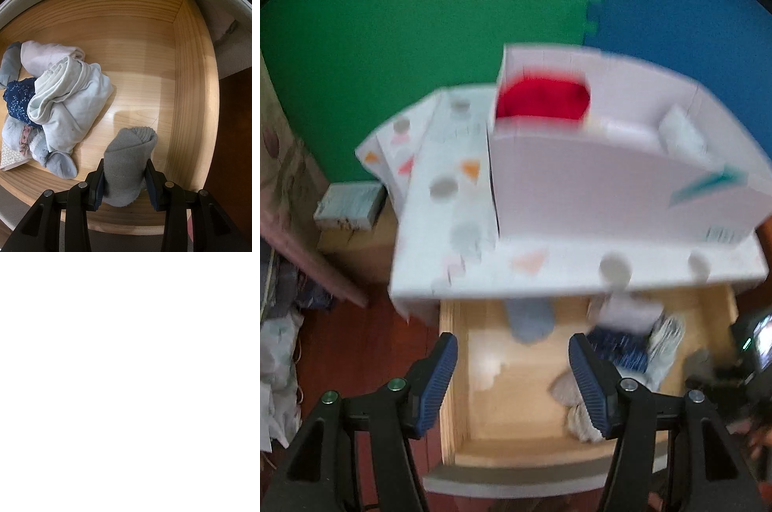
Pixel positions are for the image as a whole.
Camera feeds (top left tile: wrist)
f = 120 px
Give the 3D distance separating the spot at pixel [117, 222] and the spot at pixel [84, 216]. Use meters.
It's about 0.081 m.
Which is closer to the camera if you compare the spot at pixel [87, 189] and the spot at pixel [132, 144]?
That would be the spot at pixel [87, 189].
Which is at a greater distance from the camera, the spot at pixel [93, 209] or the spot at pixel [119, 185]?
Farther: the spot at pixel [119, 185]
